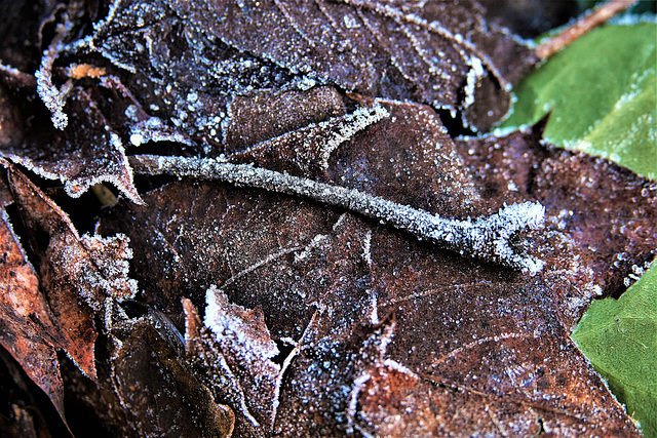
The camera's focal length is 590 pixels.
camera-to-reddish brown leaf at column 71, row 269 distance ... 8.3 cm
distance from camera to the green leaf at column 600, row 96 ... 10.1 cm
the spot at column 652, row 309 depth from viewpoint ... 8.4 cm
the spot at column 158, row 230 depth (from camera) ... 8.6 cm
